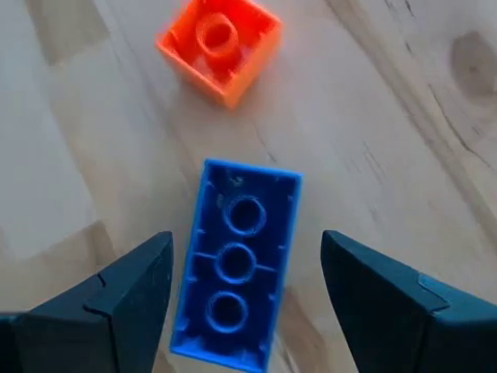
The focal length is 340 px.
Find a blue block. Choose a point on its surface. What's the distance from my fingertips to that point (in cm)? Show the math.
Where the fingertips would meet: pixel (252, 244), depth: about 10.9 cm
Blue block: pixel (234, 275), depth: about 10.9 cm
Ahead = object depth - fingertip depth = 10.9 - 10.9 = 0.0 cm
Right of the fingertips: about -0.6 cm
Down from the fingertips: about 1.0 cm
Straight-line distance = sqrt(ahead^2 + right^2 + down^2) = sqrt(0.0^2 + (-0.6)^2 + 1.0^2) = 1.2 cm
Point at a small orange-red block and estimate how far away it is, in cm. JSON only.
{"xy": [217, 45], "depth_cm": 11.8}
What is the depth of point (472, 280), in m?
0.116
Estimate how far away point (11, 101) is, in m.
0.146
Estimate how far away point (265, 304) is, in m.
0.106
